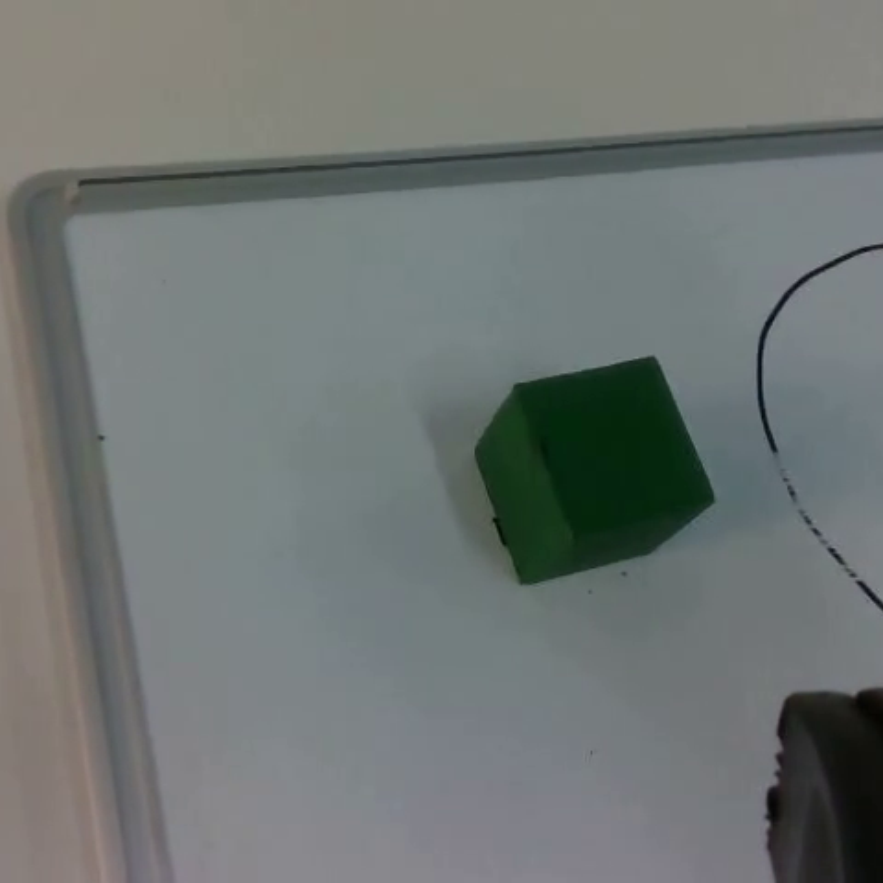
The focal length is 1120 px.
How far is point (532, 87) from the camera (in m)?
0.457
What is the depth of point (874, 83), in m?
0.507
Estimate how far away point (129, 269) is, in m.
0.378
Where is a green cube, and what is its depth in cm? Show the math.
Location: (591, 468)
Opposite edges: (490, 498), (688, 435)
Span in the image = √((688 - 490)² + (498 - 435)²) = 208 px
Real span ≈ 6.6 cm
Distance = focal length × real span / span in the image = 1120 × 6.6 / 208 = 35.5 cm
